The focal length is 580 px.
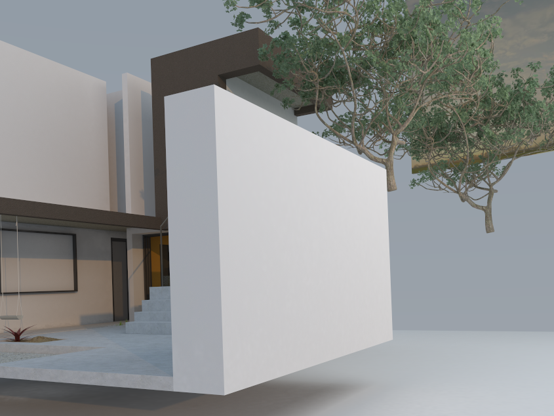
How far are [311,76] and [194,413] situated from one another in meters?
6.40

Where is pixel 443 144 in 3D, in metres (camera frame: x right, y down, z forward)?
(4.61, -1.74, 16.48)

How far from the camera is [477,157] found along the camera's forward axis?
2120 cm

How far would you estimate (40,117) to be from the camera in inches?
490

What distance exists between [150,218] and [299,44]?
15.6 ft

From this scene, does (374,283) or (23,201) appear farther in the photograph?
(23,201)

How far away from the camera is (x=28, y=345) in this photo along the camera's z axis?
7.66 meters

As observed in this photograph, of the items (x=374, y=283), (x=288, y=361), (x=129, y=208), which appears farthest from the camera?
(x=129, y=208)

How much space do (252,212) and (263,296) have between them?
28.3 inches

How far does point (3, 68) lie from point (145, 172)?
3.73 metres

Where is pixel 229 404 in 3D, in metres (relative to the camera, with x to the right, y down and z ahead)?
(-0.58, 2.41, 6.90)

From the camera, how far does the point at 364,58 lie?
9811 millimetres

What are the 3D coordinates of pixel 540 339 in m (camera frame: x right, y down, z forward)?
(5.97, 2.97, 13.03)

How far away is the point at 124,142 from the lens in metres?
13.7

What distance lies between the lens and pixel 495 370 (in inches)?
350

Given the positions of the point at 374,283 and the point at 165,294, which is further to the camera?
the point at 165,294

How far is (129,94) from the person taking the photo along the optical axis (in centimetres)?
1381

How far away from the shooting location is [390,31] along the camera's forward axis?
9.65 metres

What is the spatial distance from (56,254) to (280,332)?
868 cm

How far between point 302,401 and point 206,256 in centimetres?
333

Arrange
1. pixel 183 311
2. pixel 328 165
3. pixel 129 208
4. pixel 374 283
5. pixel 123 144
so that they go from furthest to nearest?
pixel 123 144
pixel 129 208
pixel 374 283
pixel 328 165
pixel 183 311

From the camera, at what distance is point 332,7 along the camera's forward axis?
9759 mm

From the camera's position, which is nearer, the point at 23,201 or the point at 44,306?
the point at 23,201
